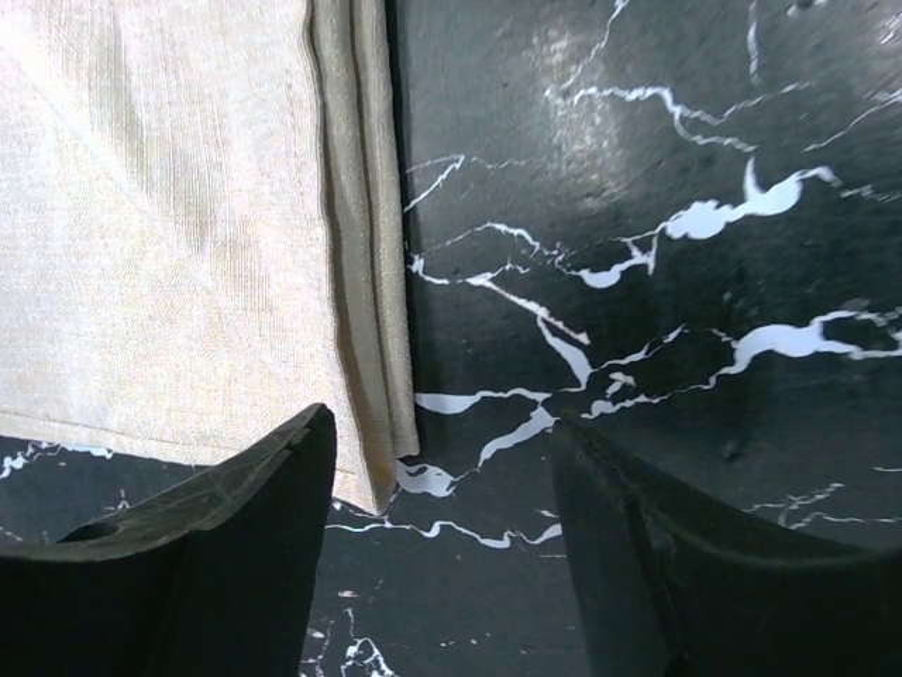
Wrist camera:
<question>Tell me the sideways offset of the beige-tan cloth napkin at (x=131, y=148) relative to the end effector.
A: right by 0.097 meters
B: left by 0.097 meters</question>
<answer>B</answer>
<question>Estimate how much forward motion is left before the fingertips come level with the beige-tan cloth napkin.
A: 0.085 meters
B: 0.055 meters</question>
<answer>A</answer>
